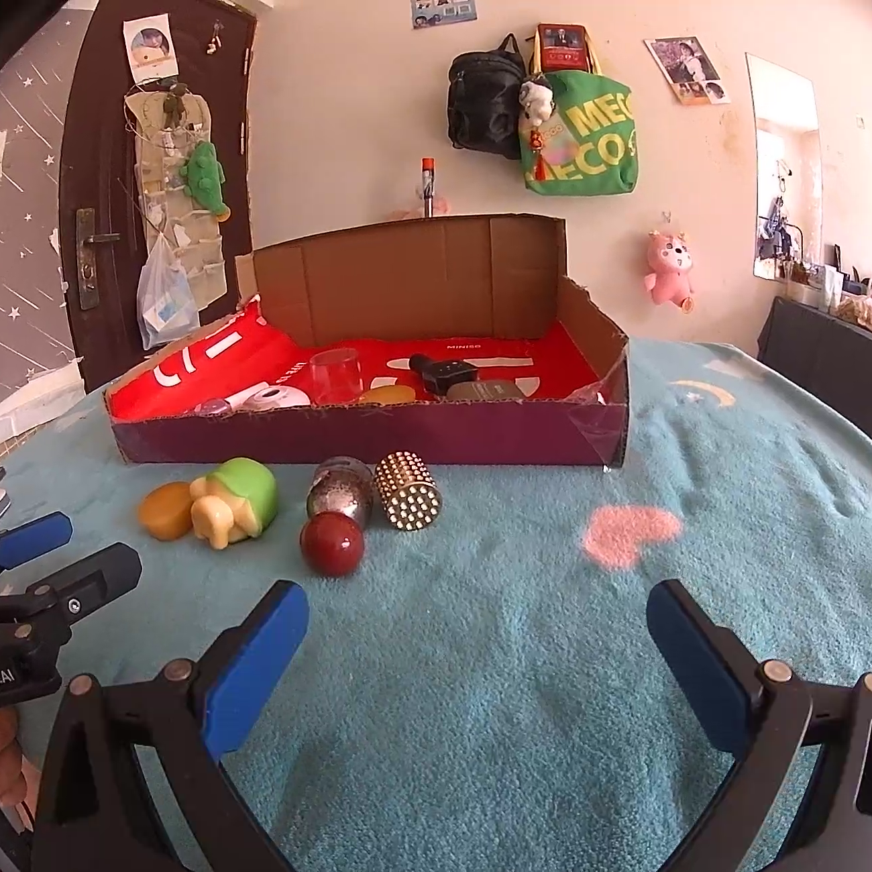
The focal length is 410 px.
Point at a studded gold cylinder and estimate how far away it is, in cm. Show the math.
Location: (409, 495)
Edge pixels: (389, 455), (424, 526)
Apparent size = √((424 − 389)² + (526 − 455)²) = 79 px
True size ≈ 3.6 cm
Depth = focal length × true size ÷ apparent size = 410 × 3.6 ÷ 79 = 18.7 cm
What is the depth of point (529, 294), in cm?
40.6
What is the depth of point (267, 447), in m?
0.222
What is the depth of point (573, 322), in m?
0.321
